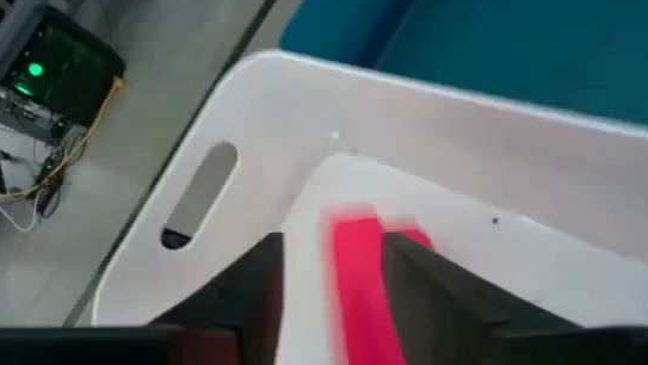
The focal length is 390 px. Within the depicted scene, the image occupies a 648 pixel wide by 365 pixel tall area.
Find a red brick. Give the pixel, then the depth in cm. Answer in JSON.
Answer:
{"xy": [366, 305], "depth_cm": 13.5}

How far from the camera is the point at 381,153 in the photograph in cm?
18.9

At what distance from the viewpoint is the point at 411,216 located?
0.184 m

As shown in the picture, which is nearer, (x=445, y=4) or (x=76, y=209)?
(x=445, y=4)

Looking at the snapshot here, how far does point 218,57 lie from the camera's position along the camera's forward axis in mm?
1908

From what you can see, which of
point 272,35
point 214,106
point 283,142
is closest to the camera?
point 214,106

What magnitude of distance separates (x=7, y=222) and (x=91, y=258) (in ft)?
3.702

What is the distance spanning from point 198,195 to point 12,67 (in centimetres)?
259.7

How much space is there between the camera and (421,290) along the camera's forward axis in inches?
3.18

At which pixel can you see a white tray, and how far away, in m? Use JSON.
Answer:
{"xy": [278, 122], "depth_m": 0.177}

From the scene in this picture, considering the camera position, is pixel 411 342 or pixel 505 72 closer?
pixel 411 342

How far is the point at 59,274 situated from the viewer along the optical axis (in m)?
1.920

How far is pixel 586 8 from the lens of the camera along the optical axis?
0.187 m

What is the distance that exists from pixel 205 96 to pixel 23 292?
59.58 inches

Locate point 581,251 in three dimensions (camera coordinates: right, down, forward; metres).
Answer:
(0.096, 0.026, 0.148)

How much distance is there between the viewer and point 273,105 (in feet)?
0.558

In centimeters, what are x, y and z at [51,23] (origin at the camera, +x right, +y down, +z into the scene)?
(-156.0, -91.4, 211.4)

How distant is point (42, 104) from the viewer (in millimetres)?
2181

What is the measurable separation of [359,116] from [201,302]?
0.375 feet
